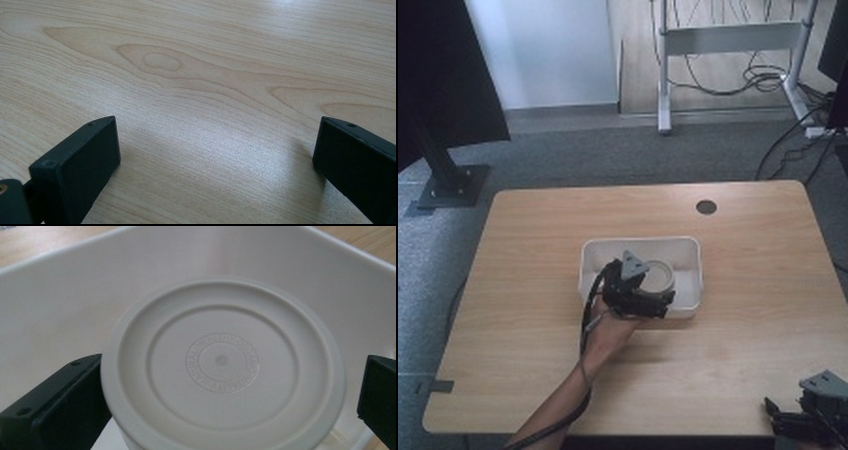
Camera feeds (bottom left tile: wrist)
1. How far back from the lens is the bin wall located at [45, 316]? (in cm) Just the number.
13.5
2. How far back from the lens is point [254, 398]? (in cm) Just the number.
8.1
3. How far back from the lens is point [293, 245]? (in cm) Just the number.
14.6
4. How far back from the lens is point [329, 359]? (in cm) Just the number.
8.4
